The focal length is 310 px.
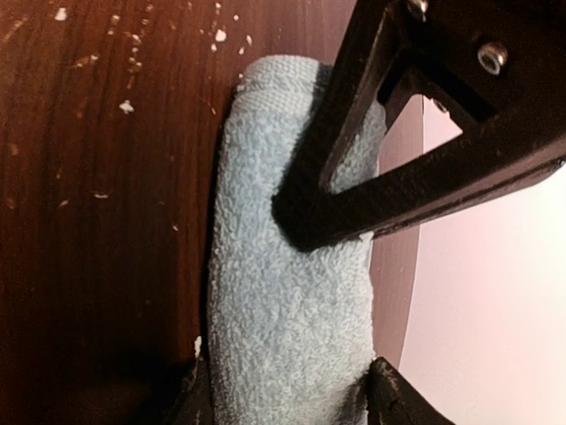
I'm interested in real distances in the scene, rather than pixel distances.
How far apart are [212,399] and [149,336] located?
0.029 meters

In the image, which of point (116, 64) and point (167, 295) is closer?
point (116, 64)

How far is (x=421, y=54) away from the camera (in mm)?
78

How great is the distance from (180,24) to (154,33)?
11 millimetres

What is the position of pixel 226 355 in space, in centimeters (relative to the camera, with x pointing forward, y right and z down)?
(8.0, -1.6, 4.0)

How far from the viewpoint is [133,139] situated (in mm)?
70

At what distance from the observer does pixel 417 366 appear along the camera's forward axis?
0.526 m

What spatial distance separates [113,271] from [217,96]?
6.1 centimetres

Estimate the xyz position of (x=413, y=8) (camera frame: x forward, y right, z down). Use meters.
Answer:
(0.057, 0.031, -0.048)

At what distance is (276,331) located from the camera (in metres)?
0.077

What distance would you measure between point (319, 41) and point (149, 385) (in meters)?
0.173

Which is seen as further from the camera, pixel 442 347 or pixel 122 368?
pixel 442 347

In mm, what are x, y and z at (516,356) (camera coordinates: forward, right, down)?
(419, 437, 270)

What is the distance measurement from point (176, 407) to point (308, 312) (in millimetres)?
42

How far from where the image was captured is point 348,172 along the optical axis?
8.1 cm

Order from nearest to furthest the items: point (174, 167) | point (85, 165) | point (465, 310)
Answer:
point (85, 165)
point (174, 167)
point (465, 310)

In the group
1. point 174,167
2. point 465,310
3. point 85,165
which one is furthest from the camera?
point 465,310

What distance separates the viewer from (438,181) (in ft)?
0.182

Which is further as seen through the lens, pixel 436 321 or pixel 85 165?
pixel 436 321

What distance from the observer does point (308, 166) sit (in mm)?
73

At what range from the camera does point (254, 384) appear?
0.076 m

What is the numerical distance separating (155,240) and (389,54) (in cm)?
8.0

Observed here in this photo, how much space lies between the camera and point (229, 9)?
0.302ft
